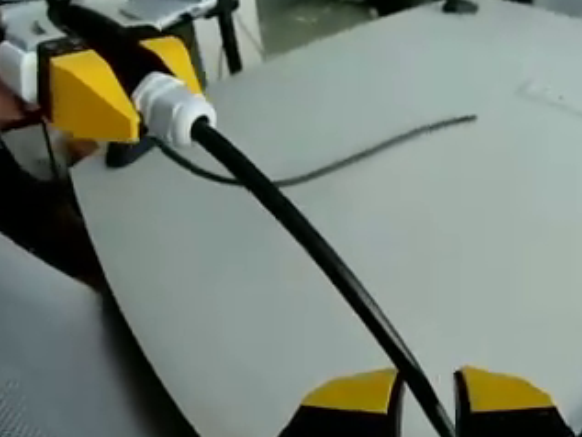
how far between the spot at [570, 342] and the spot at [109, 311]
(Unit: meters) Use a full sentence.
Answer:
The Euclidean distance from the spot at [570, 342] to the spot at [109, 311] measures 0.409 m.
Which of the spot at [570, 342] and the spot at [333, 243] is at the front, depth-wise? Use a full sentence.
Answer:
When the spot at [570, 342] and the spot at [333, 243] are compared by distance to the camera, the closer is the spot at [570, 342].
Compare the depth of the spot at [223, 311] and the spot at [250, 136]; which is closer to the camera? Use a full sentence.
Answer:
The nearer to the camera, of the spot at [223, 311] and the spot at [250, 136], is the spot at [223, 311].
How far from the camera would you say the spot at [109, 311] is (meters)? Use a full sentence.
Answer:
Measured from the camera, the spot at [109, 311] is 0.360 m away.
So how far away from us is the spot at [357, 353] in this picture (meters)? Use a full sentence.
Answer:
The image puts the spot at [357, 353] at a depth of 0.261 m.
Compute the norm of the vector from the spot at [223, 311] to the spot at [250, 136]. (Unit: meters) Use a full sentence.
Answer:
The 3D distance between the spot at [223, 311] and the spot at [250, 136] comes to 0.268 m.
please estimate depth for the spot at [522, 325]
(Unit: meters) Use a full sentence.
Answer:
Looking through the camera, the spot at [522, 325] is about 0.239 m away.
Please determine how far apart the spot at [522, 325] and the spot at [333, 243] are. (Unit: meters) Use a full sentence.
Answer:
The distance of the spot at [522, 325] from the spot at [333, 243] is about 0.174 m.
